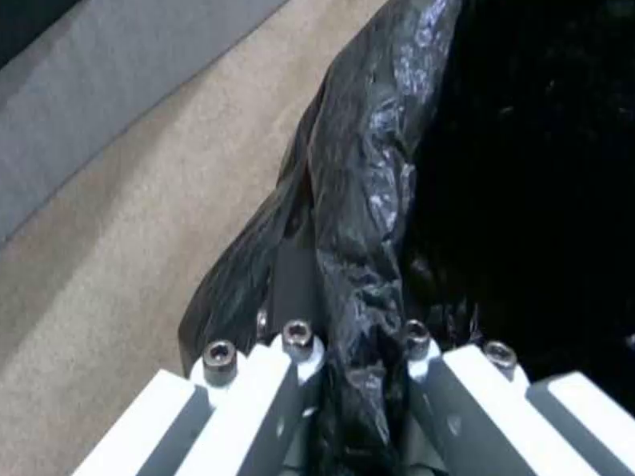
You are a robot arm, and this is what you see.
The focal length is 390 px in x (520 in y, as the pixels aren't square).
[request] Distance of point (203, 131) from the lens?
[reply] 24 inches.
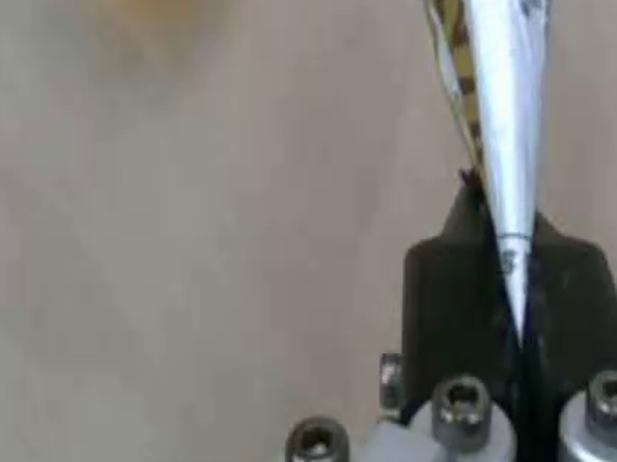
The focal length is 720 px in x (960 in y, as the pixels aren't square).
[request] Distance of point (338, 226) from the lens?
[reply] 13 inches.
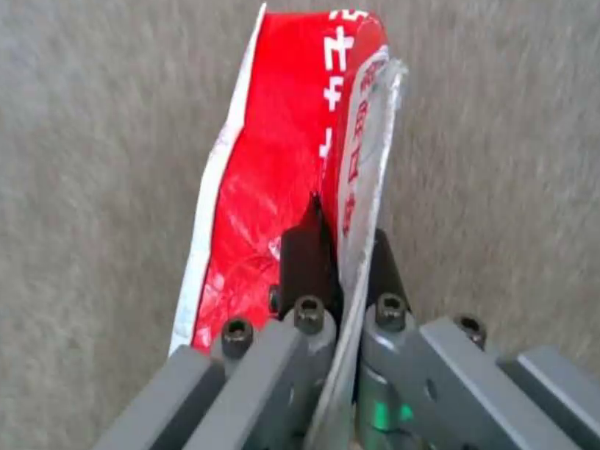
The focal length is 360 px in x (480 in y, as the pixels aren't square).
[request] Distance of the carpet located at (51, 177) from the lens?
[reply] 8 inches.
